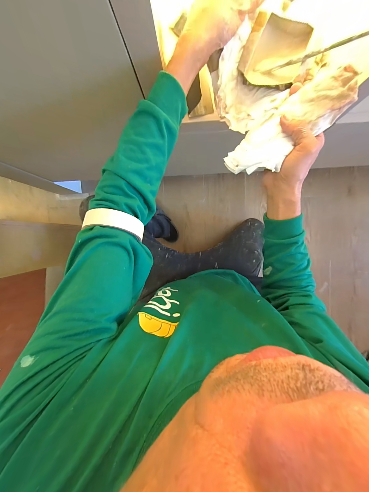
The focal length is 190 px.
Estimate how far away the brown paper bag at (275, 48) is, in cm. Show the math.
Edge pixels: (284, 17), (259, 85)
Physical span ≈ 10.8 cm
Span in the image = √((284 - 259)² + (85 - 17)²) = 72 px
Distance = focal length · physical span / span in the image = 190 · 10.8 / 72 = 28.5 cm
